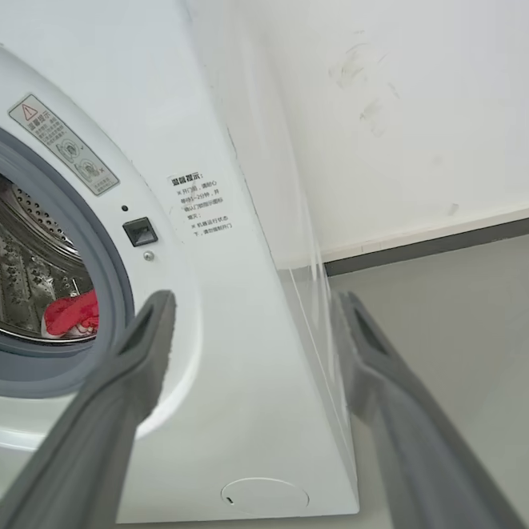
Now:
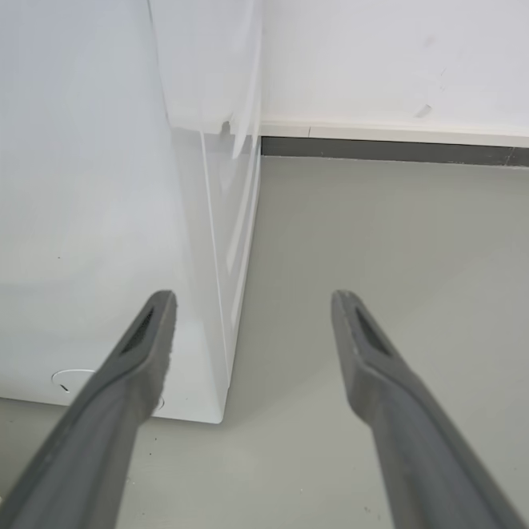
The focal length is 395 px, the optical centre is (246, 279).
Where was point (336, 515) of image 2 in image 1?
out of view
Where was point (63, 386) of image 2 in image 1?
[228, 498]
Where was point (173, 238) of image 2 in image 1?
[300, 369]
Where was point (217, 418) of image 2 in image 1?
[355, 508]
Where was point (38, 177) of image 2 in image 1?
[223, 352]
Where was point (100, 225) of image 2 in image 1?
[257, 370]
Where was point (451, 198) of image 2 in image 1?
[505, 272]
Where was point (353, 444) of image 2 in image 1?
hidden
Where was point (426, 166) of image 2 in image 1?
[473, 250]
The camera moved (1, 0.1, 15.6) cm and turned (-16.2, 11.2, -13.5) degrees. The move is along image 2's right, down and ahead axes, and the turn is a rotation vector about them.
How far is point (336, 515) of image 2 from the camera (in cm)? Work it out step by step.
In image 1: out of view, so can't triangulate
Estimated depth ≈ 40.6 cm
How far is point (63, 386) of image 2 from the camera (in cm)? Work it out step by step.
In image 1: (228, 498)
Lens distortion: small
Corrected for the turn = (228, 498) rotated by (16.2, -11.2, 13.5) degrees = (120, 357)
Disparity in x = 120 − 63 = 57 px
Pixels from centre = 120 − 246 = -126 px
Depth = (focal length × move right − pixels from centre × move ahead) ÷ disparity = (395 × 1 − (-126) × 15.6) ÷ 57 = (395 − (-1965.6)) ÷ 57 = 2360.6 ÷ 57 = 41.4 cm
